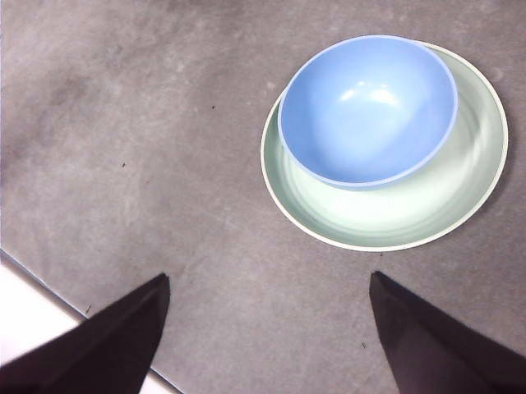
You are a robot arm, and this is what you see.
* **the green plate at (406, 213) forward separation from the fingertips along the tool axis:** 7.1 in
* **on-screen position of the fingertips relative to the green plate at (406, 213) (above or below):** Below
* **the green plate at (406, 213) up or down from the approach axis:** Down
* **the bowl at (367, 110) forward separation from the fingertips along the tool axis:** 10.3 in
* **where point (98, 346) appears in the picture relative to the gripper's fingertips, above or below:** Below
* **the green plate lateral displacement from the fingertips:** Right: 4.5 in
